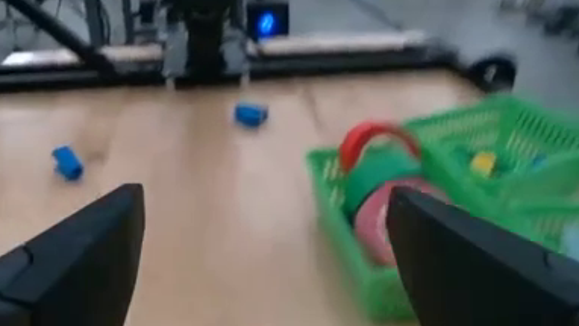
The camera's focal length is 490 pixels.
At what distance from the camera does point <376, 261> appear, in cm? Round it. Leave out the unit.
34
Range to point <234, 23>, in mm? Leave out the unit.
689
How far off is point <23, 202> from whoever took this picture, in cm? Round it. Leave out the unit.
44
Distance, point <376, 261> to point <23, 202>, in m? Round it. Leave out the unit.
0.32
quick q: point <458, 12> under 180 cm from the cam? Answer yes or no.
No.
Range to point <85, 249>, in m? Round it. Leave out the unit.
0.07
